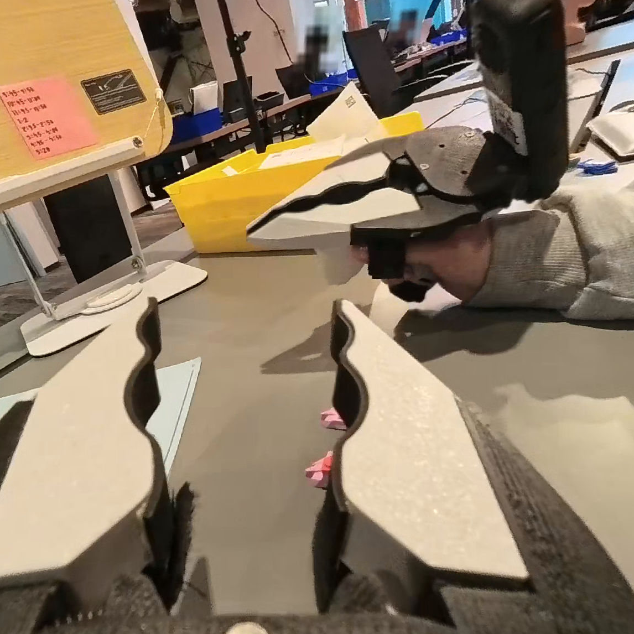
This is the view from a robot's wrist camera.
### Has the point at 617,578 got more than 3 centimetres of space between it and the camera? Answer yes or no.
yes

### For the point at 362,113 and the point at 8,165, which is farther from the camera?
the point at 362,113

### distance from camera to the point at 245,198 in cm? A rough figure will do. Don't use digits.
fifty-five centimetres

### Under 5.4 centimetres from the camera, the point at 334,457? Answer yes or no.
no

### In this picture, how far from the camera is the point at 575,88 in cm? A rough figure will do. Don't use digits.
one hundred thirteen centimetres

